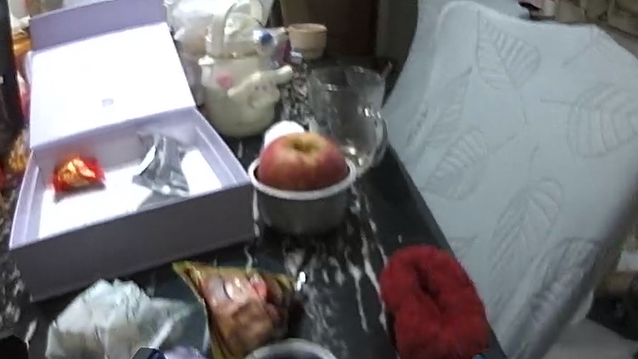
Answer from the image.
As a diptych made by cutting this image in two, which panel omits the lilac box at pixel (103, 65), left or right? Answer: right
Swinging the camera left or right would put the lilac box at pixel (103, 65) farther from the centre of view. Which is it? Answer: right
